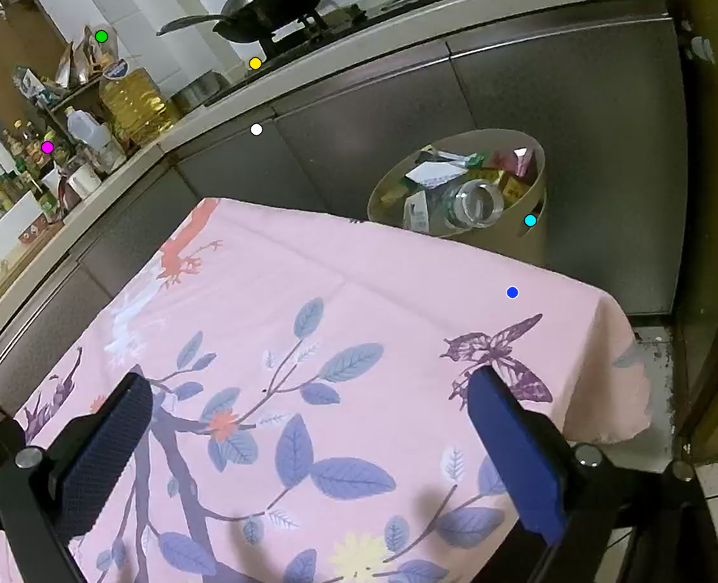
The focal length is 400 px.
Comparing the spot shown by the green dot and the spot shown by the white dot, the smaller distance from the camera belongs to the spot shown by the white dot.
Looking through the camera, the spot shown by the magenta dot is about 92.5 cm away.
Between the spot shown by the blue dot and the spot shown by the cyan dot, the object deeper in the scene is the spot shown by the cyan dot.
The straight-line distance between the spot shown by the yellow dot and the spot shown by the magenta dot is 76.4 cm.
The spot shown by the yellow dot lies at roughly 113.6 cm from the camera.
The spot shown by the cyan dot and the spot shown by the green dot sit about 136.6 cm from each other.
